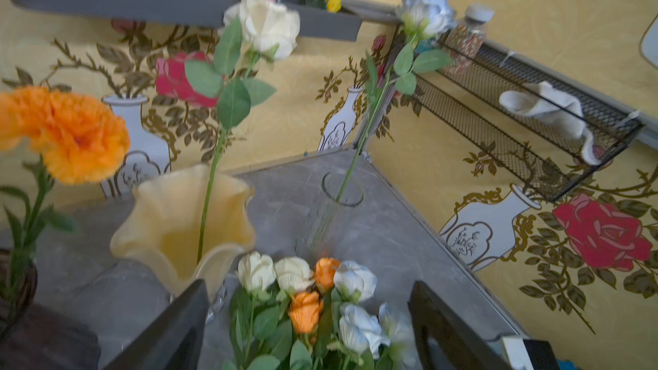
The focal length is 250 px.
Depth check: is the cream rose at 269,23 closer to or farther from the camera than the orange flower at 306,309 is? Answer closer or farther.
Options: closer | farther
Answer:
closer
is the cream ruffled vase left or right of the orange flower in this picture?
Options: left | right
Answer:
left
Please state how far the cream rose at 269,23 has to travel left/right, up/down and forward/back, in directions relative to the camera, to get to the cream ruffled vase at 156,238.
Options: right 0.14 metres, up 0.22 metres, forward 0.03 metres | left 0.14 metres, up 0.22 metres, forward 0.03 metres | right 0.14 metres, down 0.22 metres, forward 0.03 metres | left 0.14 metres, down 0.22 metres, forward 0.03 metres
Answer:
left 0.14 metres, down 0.22 metres, forward 0.03 metres
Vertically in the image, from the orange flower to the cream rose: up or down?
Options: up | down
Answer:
up
